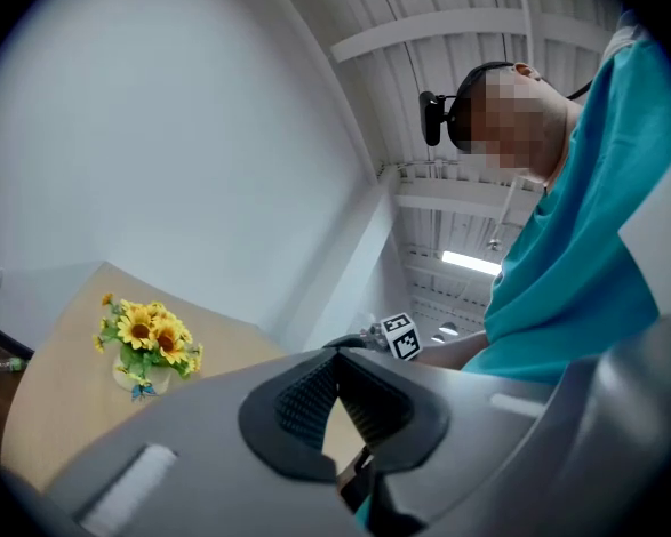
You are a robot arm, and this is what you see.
<question>Estimate the distance from the camera to the spot at pixel (238, 246). (Unit: m)</question>
<answer>0.92 m.</answer>
<question>camera to the spot at pixel (356, 138) distance pls
(Unit: m)</question>
<answer>1.38 m.</answer>
<question>Need the closer of the spot at pixel (190, 133) and the spot at pixel (290, 266) to the camera.</question>
<answer>The spot at pixel (190, 133).</answer>
<question>Camera-to-spot at pixel (257, 248) range in m?</question>
<answer>1.03 m.</answer>
<question>how far is the spot at pixel (257, 248) from the spot at pixel (450, 183) in real life
(Unit: m)</question>
<answer>2.07 m.</answer>
<question>Give an estimate of the distance between the spot at pixel (290, 266) and the spot at pixel (374, 121). (Unit: m)</question>
<answer>1.67 m.</answer>
<question>Under 0.57 m from the camera, the spot at pixel (374, 121)? Reply YES or NO.</question>
<answer>NO.</answer>
